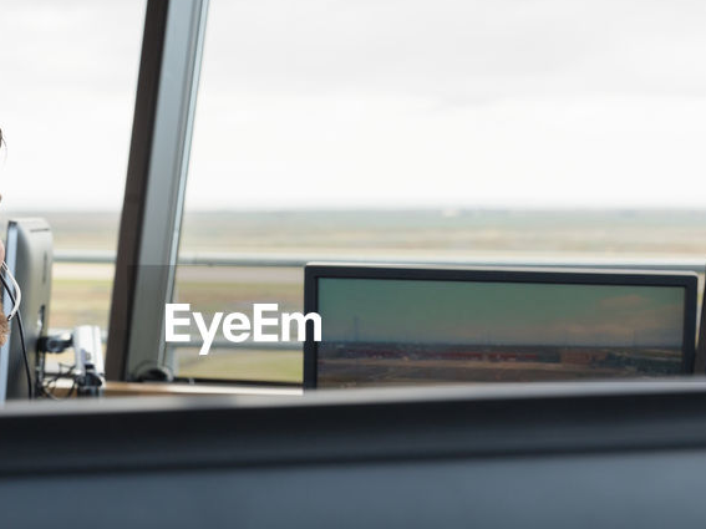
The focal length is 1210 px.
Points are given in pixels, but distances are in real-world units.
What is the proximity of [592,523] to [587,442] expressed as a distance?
3cm

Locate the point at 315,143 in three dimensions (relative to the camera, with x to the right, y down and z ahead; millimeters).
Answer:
(-124, -400, 4057)

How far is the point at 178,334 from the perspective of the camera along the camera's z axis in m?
3.52

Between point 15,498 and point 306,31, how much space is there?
360 cm

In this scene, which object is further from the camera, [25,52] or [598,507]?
[25,52]

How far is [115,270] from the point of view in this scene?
3460mm

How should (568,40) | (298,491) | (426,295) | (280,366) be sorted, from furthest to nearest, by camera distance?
(568,40) > (280,366) > (426,295) > (298,491)

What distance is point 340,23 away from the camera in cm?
406

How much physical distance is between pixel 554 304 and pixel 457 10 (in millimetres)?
2486

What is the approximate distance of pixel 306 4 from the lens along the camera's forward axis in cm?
394

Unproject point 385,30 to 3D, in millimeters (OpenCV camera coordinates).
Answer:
(110, -788, 4132)

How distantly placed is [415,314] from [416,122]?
2.51 metres

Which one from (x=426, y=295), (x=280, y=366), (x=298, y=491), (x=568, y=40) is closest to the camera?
(x=298, y=491)

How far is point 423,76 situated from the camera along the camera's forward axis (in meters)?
4.23

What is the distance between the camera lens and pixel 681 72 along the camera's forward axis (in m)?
4.38

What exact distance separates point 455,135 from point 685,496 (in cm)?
385

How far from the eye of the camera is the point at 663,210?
184 inches

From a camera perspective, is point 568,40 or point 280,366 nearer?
point 280,366

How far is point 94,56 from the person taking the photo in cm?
381

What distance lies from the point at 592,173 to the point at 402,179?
715 millimetres

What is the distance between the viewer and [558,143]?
4.33 meters

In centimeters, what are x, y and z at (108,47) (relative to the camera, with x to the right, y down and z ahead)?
(-74, -66, 374)

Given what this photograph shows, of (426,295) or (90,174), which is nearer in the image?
(426,295)
